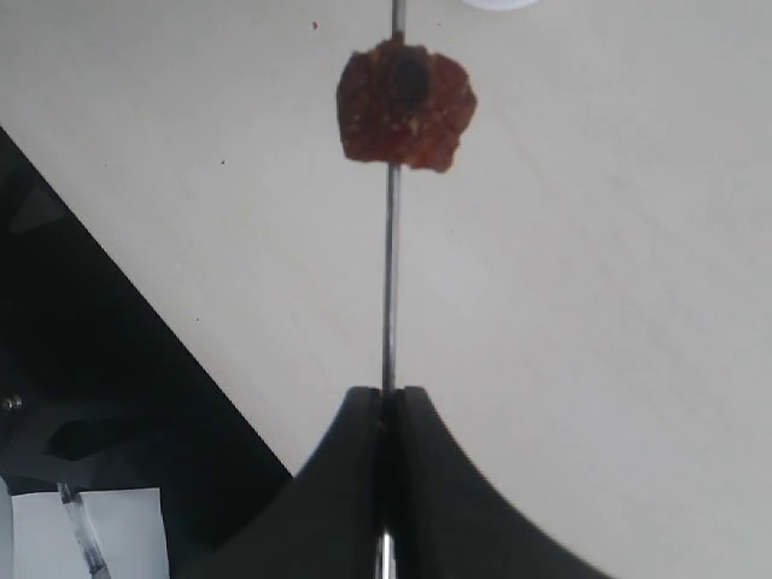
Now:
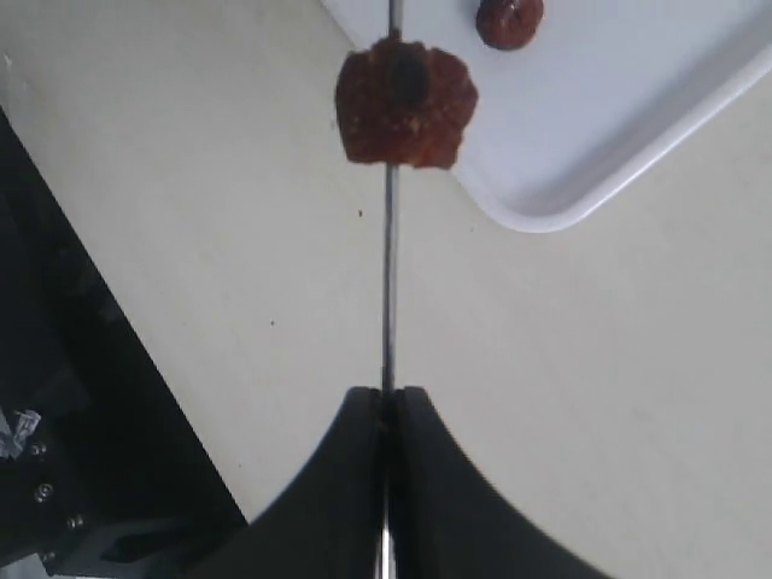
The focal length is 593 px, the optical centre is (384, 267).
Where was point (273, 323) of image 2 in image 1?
[221, 158]
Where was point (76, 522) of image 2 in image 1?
[13, 403]
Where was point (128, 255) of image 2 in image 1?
[42, 108]
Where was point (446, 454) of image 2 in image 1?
on the gripper
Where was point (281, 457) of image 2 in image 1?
[243, 299]
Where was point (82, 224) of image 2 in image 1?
out of view
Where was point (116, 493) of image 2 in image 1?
[56, 374]
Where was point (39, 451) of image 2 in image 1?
out of view
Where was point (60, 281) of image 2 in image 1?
out of view
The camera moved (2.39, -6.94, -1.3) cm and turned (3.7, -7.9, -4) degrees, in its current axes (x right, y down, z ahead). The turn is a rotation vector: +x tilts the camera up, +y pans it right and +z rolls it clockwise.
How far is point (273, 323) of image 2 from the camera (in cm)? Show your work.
Match in image 1: (221, 158)
Lens distortion: small
Corrected for the turn = (221, 158) rotated by (-3.7, 7.9, 4) degrees = (314, 192)
Disparity in y = 192 − 323 = -131 px
Pixels from centre = 192 − 267 = -75 px
Depth = (focal length × move down − pixels from centre × move ahead) ÷ disparity = (593 × (-6.94) − (-75) × (-1.3)) ÷ (-131) = (-4115.42 − 97.5) ÷ (-131) = -4212.92 ÷ (-131) = 32.2 cm
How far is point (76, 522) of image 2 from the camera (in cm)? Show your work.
Match in image 1: (13, 403)
Lens distortion: small
Corrected for the turn = (13, 403) rotated by (-3.7, 7.9, 4) degrees = (105, 410)
Disparity in y = 410 − 522 = -112 px
Pixels from centre = 410 − 267 = 143 px
Depth = (focal length × move down − pixels from centre × move ahead) ÷ disparity = (593 × (-6.94) − 143 × (-1.3)) ÷ (-112) = (-4115.42 − (-185.9)) ÷ (-112) = -3929.52 ÷ (-112) = 35.1 cm
